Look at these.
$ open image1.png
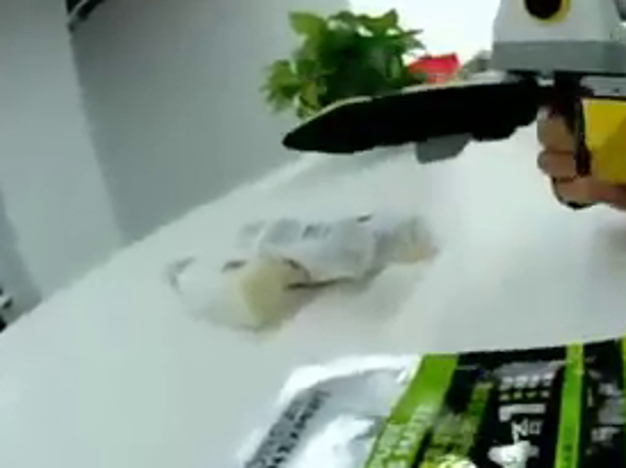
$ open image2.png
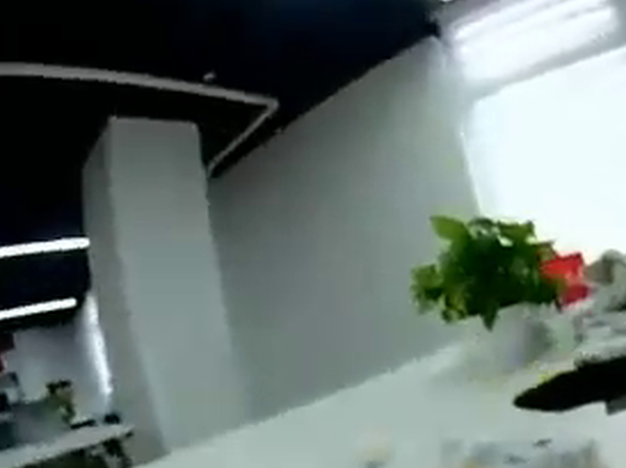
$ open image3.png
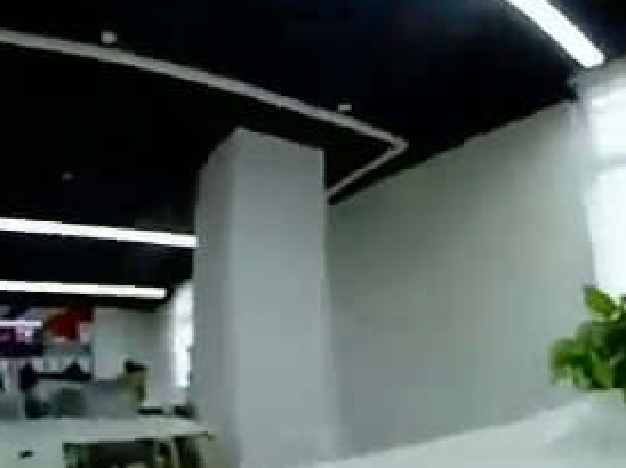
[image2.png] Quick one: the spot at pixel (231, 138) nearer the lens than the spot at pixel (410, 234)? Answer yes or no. no
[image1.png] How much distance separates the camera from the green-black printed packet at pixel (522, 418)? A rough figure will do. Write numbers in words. one hundred forty-eight millimetres
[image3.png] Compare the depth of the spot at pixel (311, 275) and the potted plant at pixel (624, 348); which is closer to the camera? the potted plant at pixel (624, 348)
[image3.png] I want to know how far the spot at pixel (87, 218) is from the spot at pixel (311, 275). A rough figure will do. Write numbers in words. two thousand six hundred forty-three millimetres
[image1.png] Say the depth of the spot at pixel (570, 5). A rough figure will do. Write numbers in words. two hundred five millimetres
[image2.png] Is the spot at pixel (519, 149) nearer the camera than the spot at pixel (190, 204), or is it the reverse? the spot at pixel (519, 149)
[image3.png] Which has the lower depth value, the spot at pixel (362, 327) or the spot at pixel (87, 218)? the spot at pixel (362, 327)
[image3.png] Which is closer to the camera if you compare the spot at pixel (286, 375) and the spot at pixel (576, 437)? the spot at pixel (576, 437)
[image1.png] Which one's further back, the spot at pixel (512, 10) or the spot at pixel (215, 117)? the spot at pixel (215, 117)
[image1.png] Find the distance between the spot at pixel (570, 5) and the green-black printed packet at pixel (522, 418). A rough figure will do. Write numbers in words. two hundred two millimetres
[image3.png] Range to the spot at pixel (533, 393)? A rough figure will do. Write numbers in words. two thousand four hundred forty-seven millimetres
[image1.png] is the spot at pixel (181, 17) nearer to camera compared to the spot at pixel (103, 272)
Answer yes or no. no
